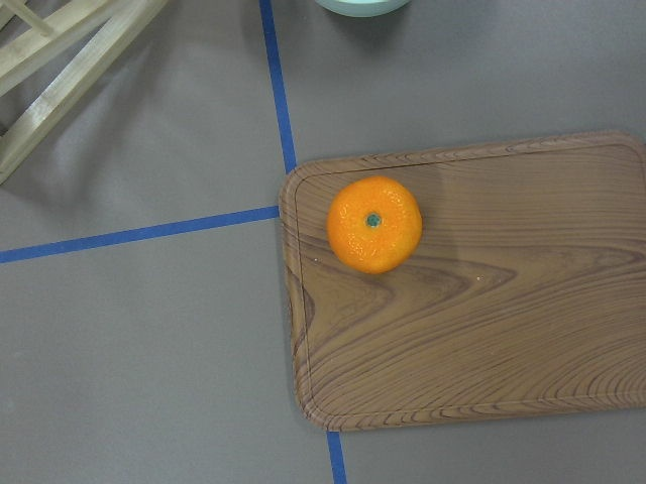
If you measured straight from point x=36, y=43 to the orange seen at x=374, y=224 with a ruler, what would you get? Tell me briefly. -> I'd say 0.282m.
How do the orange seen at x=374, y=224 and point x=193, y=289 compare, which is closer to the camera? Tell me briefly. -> The orange seen at x=374, y=224, by the look of it.
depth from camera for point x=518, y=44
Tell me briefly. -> 0.397m or so.
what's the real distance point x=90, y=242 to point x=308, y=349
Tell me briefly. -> I'd say 0.207m.
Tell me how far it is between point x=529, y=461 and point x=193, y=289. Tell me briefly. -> Best guess: 0.301m.
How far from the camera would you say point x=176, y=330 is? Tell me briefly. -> 0.390m or so.
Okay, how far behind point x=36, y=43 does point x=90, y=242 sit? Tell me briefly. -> Approximately 0.056m.
